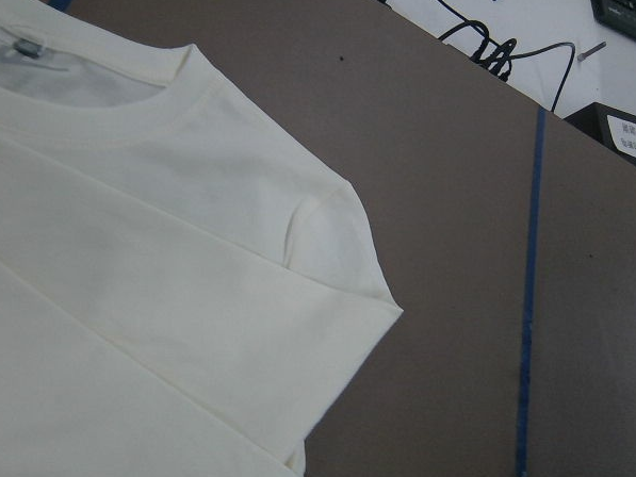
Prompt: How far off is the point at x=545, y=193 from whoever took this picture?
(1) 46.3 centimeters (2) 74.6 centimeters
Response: (1)

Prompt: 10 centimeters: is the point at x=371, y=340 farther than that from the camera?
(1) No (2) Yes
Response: (2)

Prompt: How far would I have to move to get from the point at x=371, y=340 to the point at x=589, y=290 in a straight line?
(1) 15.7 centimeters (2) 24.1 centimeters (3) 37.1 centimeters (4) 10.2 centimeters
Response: (2)

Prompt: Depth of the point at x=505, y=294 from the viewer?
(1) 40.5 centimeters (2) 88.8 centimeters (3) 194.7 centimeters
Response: (1)

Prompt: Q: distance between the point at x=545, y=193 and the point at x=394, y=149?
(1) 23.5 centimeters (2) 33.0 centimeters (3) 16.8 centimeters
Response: (3)

